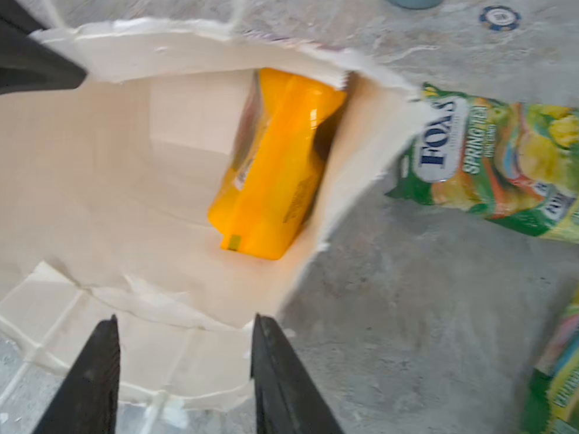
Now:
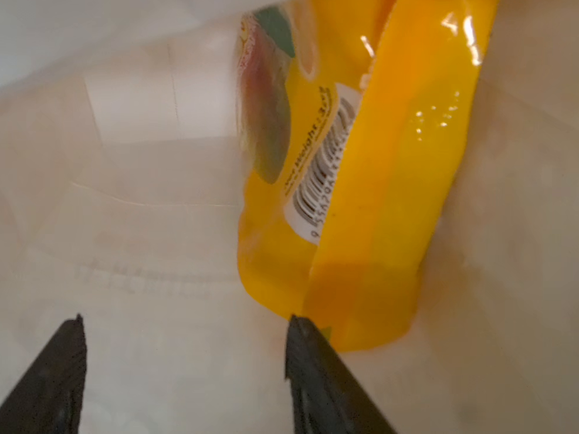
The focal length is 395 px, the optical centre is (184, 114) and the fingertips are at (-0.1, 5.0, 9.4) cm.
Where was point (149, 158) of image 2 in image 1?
[177, 149]
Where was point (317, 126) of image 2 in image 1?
[256, 144]
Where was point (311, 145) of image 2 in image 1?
[252, 153]
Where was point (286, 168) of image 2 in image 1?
[241, 163]
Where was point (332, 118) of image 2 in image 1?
[261, 140]
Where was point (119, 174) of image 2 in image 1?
[155, 154]
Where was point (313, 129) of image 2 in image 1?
[255, 145]
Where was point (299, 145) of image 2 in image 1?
[249, 153]
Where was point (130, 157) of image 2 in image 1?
[165, 146]
